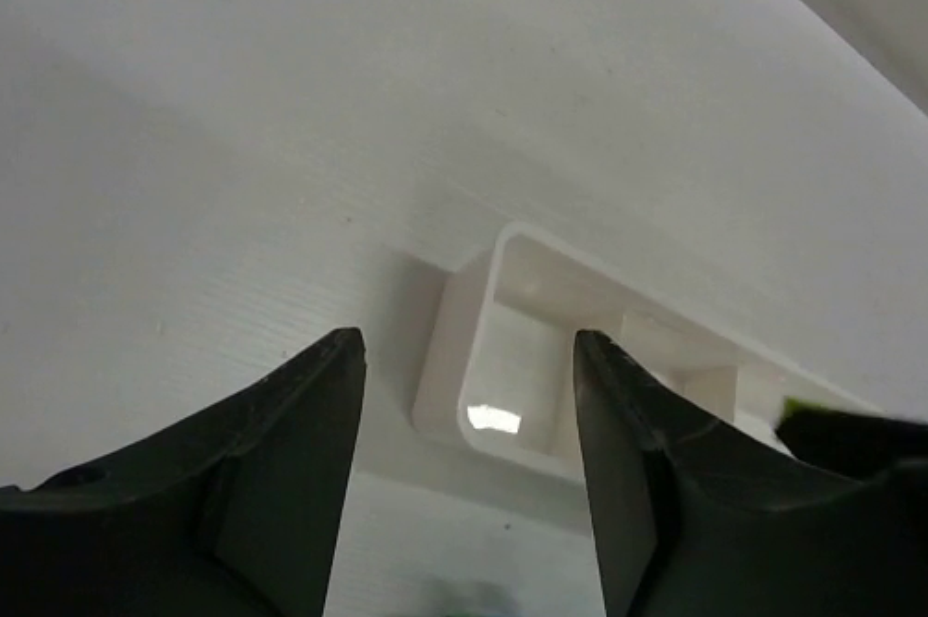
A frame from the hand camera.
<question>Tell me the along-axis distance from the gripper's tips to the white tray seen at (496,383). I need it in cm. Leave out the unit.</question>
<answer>9.6</answer>
